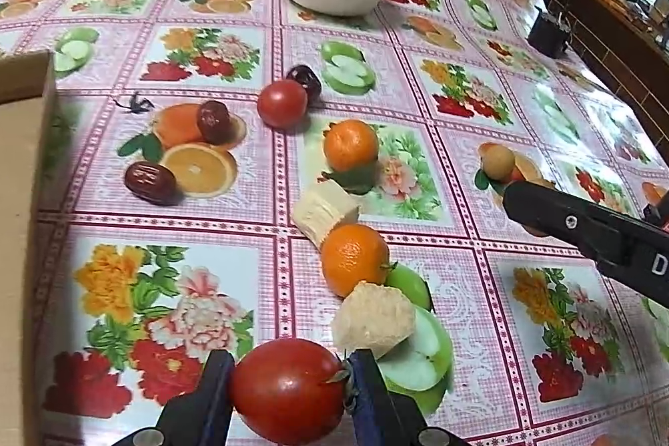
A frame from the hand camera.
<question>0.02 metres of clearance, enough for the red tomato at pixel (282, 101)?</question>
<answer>No.</answer>
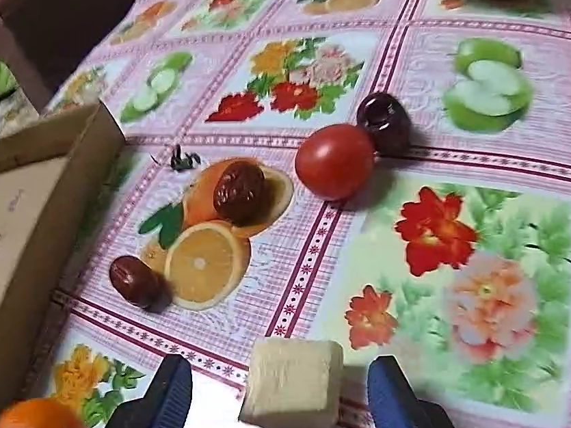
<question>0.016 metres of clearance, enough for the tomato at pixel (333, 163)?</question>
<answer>No.</answer>
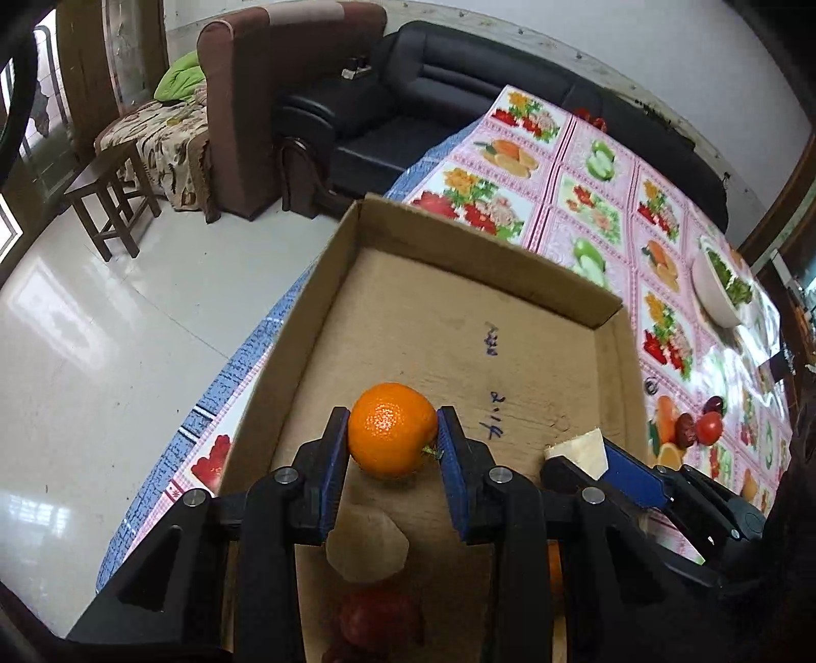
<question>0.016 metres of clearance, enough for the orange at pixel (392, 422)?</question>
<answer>No.</answer>
